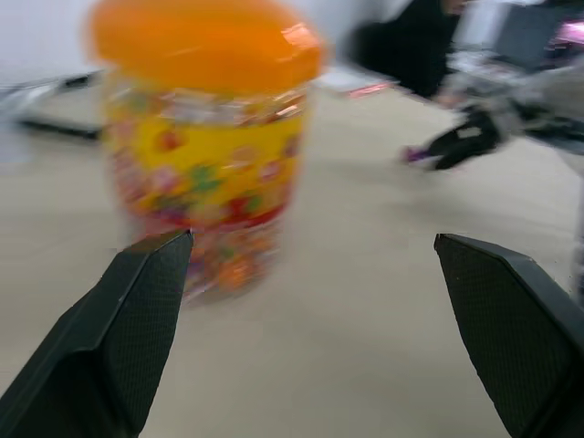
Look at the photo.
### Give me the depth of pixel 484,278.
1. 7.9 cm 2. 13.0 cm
1

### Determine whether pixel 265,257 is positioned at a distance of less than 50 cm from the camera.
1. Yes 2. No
1

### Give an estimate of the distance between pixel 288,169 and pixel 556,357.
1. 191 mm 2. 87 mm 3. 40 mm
1

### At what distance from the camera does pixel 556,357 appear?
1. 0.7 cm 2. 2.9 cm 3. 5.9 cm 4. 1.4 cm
3

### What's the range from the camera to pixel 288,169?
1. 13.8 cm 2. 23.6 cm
2

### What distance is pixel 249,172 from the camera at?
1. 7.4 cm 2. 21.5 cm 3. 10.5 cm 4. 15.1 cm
2

